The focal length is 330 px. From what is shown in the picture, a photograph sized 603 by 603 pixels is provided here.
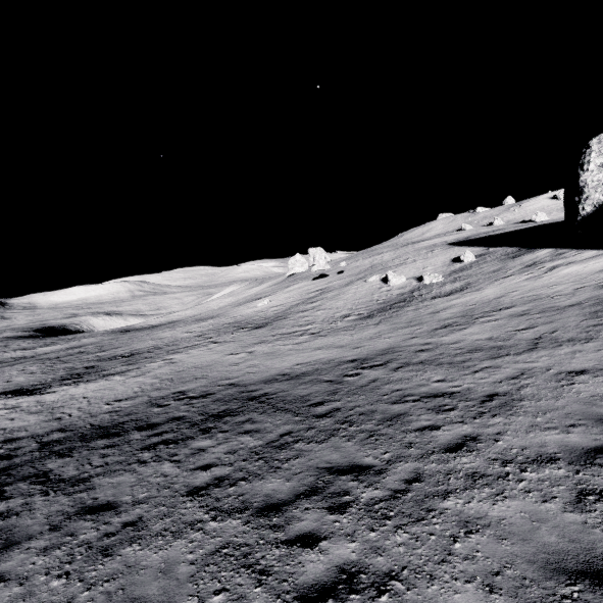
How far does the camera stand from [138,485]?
8.22 metres

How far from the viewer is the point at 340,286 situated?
42.3 metres

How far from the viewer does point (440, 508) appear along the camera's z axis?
530cm

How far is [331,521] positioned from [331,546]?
1.74 ft

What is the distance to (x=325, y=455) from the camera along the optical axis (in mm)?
7715

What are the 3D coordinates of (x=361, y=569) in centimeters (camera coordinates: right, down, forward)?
(85, 380, 450)

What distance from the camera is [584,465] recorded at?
5.51m

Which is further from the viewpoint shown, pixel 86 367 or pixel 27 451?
pixel 86 367

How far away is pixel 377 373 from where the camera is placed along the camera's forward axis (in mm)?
12632

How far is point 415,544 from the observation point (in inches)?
186

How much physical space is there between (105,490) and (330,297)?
31.0m

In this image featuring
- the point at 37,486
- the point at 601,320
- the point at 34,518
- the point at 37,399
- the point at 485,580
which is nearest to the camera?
the point at 485,580

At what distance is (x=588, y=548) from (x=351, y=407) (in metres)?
6.38

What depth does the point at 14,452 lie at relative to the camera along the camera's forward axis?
41.7ft

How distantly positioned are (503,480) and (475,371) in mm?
5392

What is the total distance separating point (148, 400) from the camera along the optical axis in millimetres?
16572

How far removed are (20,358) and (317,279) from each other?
181 feet

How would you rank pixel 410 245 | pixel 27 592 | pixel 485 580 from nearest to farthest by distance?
1. pixel 485 580
2. pixel 27 592
3. pixel 410 245

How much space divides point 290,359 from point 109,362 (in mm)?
23460

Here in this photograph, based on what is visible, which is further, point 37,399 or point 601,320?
point 37,399

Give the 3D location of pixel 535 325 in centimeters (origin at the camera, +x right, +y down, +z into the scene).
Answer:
(942, 102, 1308)

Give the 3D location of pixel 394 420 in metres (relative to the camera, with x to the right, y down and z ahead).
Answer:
(2.49, 3.21, 8.62)

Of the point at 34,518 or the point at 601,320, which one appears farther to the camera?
the point at 601,320
